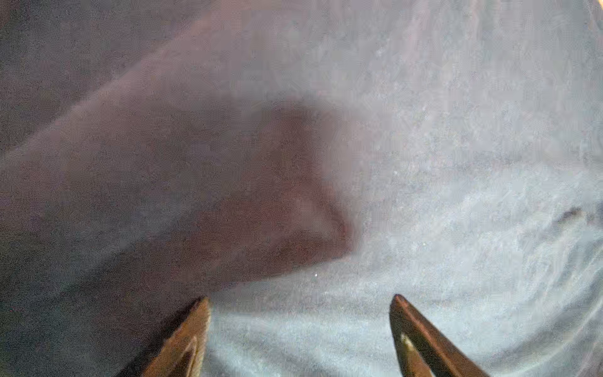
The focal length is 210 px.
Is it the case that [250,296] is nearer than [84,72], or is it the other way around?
[84,72]

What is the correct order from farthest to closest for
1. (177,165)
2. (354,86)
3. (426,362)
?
(354,86) > (177,165) > (426,362)

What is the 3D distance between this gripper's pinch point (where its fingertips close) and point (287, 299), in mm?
22

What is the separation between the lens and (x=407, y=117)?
125 mm

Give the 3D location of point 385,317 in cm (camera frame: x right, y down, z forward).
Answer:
(5.6, 8.0, 13.8)

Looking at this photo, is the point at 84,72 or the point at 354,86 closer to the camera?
the point at 84,72

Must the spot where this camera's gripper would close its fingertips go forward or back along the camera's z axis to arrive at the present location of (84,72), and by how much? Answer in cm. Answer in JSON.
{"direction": "back", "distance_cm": 1.7}

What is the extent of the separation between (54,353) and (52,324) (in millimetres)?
12

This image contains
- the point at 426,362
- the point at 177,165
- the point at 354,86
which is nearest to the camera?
the point at 426,362

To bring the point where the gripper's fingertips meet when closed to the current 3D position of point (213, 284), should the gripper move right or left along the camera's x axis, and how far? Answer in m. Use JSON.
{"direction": "left", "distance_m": 0.040}

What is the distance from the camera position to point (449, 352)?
0.063 meters

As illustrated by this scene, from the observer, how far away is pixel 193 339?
82 millimetres

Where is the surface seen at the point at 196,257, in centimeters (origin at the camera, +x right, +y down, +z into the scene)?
(-4.7, 3.0, 9.6)

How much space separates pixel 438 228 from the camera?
0.462ft

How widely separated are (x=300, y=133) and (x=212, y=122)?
0.134ft

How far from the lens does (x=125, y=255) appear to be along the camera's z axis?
8.7cm

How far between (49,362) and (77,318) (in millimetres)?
18

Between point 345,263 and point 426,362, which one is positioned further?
point 345,263

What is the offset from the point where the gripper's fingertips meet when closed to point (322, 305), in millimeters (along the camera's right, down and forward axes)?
(14, 13, 28)

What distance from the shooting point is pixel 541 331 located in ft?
0.632

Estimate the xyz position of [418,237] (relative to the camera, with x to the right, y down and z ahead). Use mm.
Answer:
(77, 31, 137)

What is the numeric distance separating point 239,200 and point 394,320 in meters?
0.085

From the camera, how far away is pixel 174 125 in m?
0.088

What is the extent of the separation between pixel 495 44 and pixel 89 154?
235 millimetres

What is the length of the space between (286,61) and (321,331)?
13.8 centimetres

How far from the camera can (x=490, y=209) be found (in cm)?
15.4

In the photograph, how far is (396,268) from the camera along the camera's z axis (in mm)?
136
